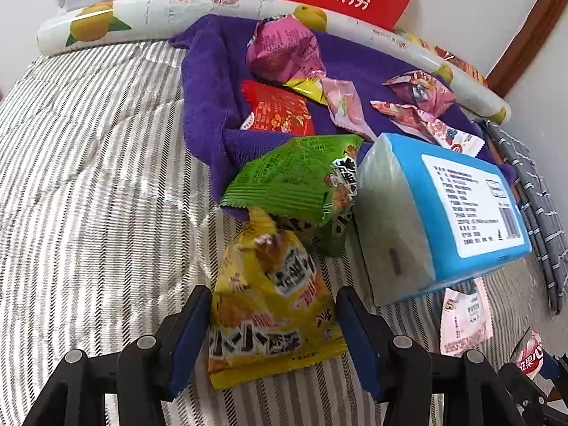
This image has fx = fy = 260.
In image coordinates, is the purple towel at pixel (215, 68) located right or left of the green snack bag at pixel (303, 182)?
left
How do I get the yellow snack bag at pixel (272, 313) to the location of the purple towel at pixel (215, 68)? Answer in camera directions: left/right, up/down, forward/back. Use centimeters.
4.2 centimetres left, 14.8 centimetres up and 6.0 centimetres forward
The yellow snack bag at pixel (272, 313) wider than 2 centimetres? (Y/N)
Y
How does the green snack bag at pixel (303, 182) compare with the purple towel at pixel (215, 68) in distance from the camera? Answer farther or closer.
closer
